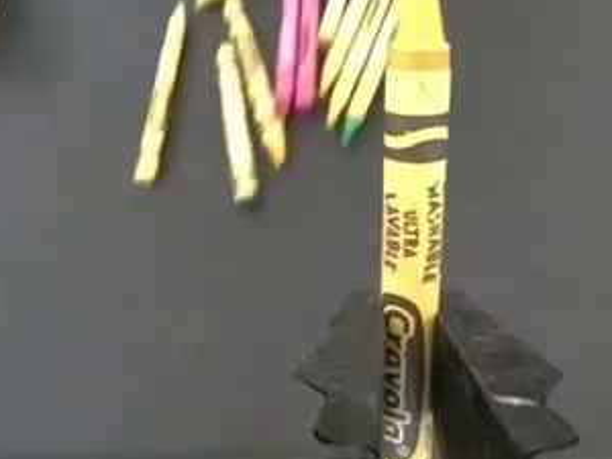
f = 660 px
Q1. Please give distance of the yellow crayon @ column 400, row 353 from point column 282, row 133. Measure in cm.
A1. It's about 21 centimeters.

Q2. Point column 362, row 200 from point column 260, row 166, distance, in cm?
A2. Looks like 5 centimeters.

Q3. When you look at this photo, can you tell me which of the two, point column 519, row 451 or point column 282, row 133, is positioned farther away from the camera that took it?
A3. That's point column 282, row 133.

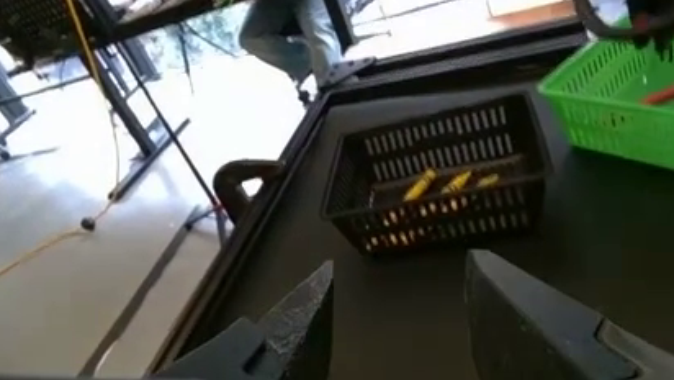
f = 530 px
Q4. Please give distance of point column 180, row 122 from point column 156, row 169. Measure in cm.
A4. It's about 42 centimeters.

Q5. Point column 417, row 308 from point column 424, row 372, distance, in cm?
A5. Looks like 5 centimeters.

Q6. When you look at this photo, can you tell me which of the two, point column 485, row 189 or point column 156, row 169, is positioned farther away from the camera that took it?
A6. That's point column 156, row 169.

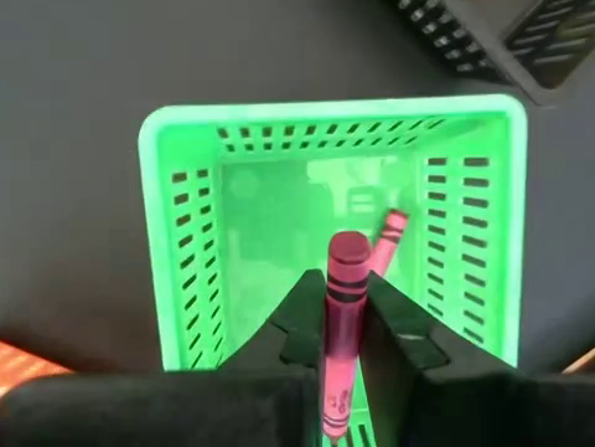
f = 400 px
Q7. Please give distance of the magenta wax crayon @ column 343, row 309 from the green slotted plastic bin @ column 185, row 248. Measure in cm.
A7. It's about 6 centimeters.

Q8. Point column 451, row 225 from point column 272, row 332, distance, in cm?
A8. Looks like 10 centimeters.

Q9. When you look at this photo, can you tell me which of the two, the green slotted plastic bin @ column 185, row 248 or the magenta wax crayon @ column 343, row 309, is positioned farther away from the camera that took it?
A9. That's the green slotted plastic bin.

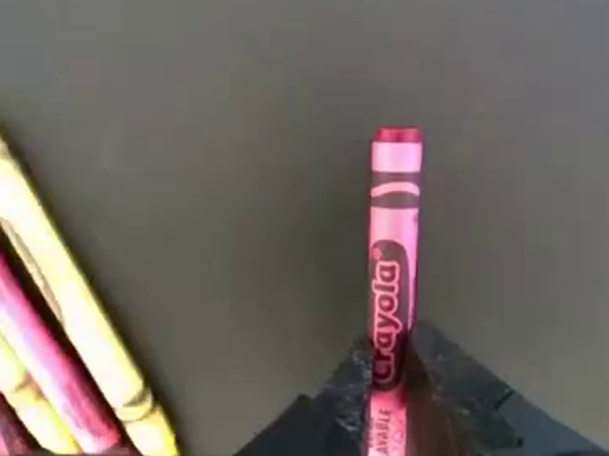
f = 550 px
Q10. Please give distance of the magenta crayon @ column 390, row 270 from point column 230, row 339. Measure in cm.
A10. It's about 4 centimeters.

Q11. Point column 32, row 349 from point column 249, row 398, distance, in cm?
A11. Looks like 5 centimeters.

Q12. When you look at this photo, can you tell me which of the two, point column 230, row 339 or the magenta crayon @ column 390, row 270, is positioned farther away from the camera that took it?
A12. That's point column 230, row 339.

